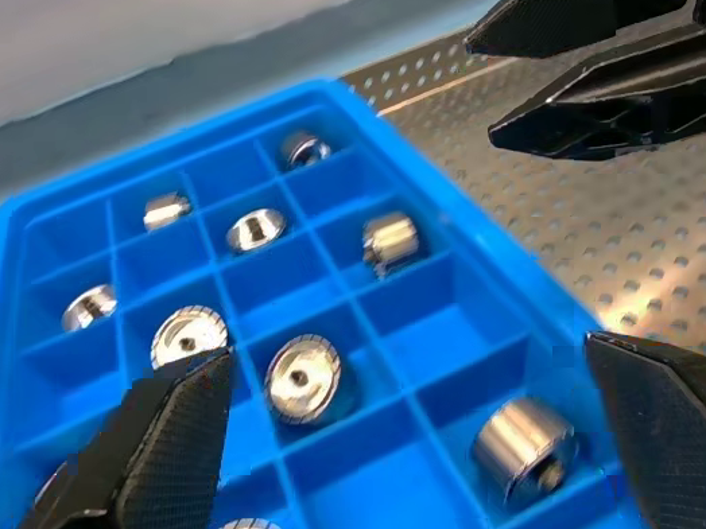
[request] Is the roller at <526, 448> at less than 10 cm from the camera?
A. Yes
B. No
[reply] B
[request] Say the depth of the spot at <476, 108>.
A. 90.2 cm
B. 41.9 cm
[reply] B
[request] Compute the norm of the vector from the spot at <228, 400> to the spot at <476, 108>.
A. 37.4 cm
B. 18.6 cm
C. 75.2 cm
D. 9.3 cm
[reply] A
